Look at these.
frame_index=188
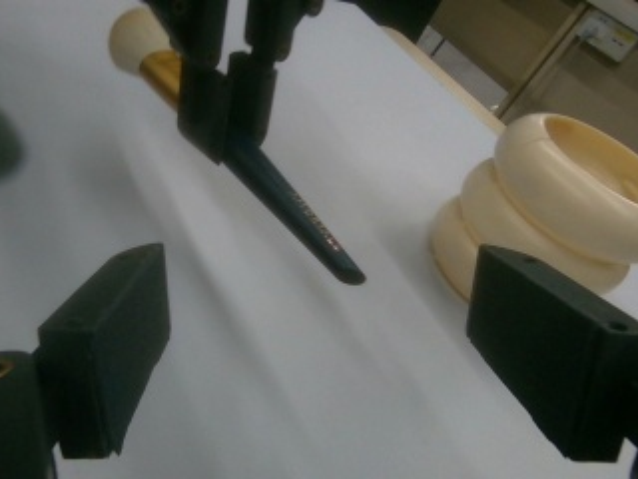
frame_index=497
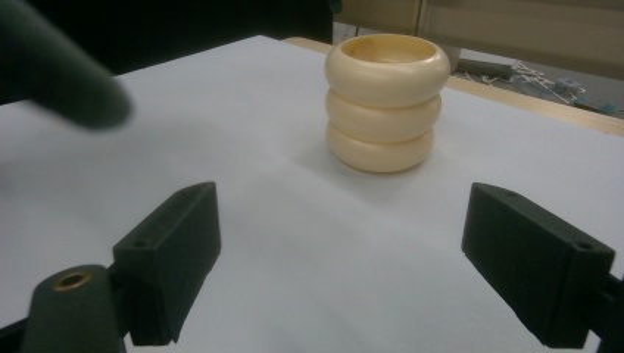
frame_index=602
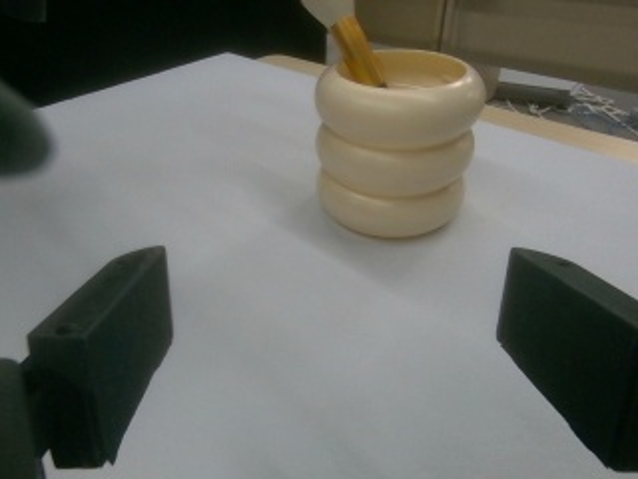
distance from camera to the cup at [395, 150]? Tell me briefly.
About 254 millimeters from the camera.
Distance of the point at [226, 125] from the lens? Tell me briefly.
It's about 451 millimeters away.
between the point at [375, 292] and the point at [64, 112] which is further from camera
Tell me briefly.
The point at [64, 112], I'd say.
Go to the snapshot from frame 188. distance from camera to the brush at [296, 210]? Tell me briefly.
Estimated at 180 millimeters.
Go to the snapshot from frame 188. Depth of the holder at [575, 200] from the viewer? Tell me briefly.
Approximately 218 millimeters.
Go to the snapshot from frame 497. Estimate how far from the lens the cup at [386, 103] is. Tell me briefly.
Approximately 246 millimeters.
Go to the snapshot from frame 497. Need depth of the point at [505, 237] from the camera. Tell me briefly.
It's roughly 77 millimeters from the lens.
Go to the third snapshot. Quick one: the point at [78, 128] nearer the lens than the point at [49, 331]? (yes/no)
No
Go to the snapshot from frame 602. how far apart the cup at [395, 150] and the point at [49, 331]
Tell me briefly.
Looks like 219 millimeters.
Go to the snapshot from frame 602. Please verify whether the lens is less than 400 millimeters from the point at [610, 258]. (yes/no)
Yes
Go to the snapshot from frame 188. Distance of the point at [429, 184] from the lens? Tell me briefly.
I'd say 360 millimeters.
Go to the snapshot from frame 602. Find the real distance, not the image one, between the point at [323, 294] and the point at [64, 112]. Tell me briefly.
Approximately 422 millimeters.
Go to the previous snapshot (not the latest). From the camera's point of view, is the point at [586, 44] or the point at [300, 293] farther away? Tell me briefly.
The point at [586, 44] is further.
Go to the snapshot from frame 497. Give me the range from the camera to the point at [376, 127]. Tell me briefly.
Somewhere near 259 millimeters.
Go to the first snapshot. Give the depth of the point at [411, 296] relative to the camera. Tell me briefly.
Around 264 millimeters.
